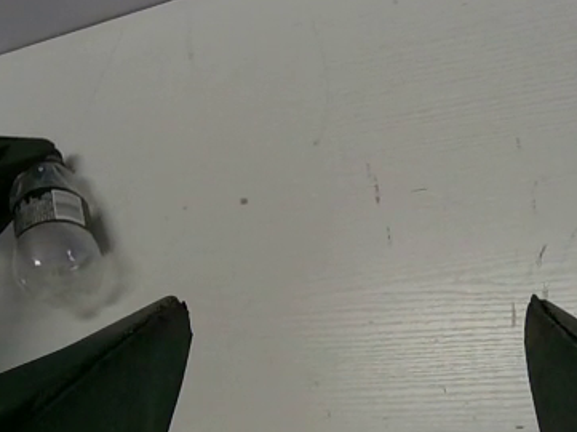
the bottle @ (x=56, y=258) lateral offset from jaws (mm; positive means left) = 249
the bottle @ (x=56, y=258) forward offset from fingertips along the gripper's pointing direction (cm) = 21
